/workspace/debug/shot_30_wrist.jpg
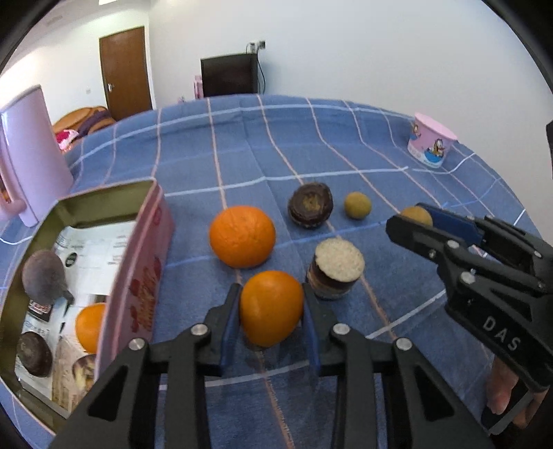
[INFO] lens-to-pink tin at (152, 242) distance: 13 centimeters.
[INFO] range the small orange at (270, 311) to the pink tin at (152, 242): 10 centimeters.
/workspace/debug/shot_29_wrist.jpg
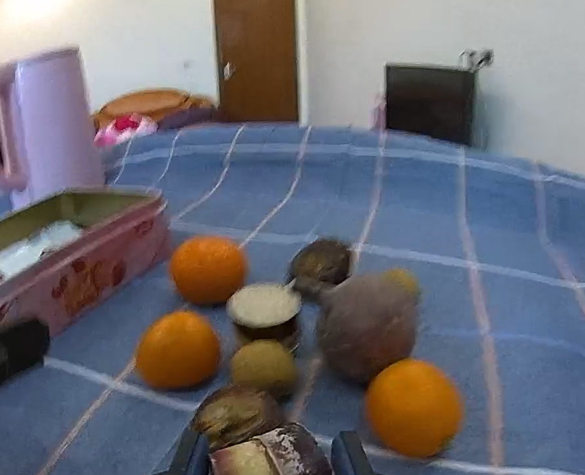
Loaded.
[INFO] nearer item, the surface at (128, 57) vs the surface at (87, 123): The surface at (87, 123).
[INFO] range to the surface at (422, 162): 42 centimeters.
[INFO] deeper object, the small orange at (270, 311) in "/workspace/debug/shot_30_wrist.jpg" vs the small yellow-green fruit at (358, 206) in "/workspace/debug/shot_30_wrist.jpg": The small yellow-green fruit.
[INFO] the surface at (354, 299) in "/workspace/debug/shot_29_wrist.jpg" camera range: 16 centimeters.
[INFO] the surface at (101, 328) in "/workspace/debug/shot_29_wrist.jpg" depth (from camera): 22 centimeters.
